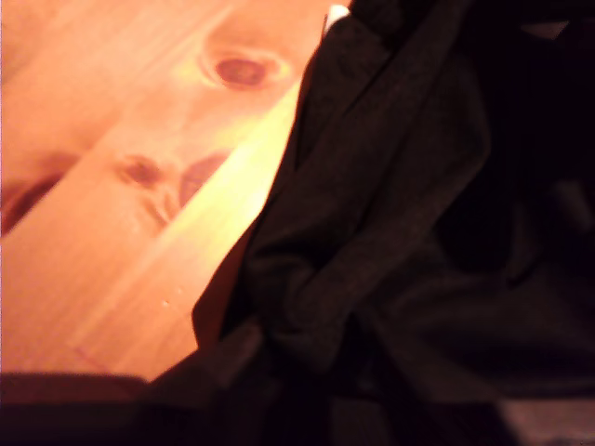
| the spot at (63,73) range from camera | 198 millimetres |
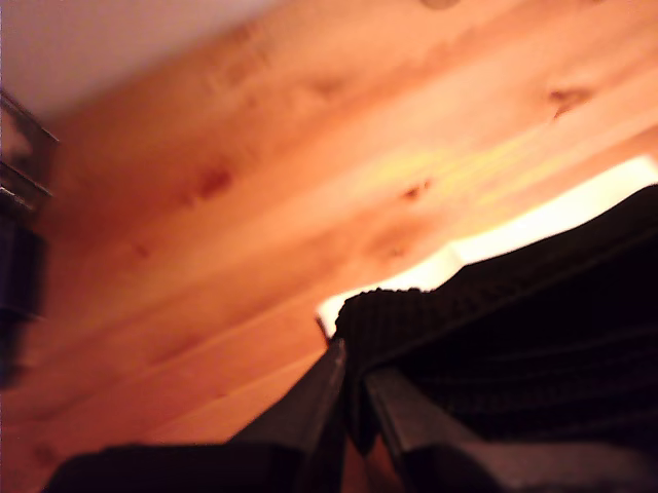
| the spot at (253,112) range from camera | 498 millimetres |
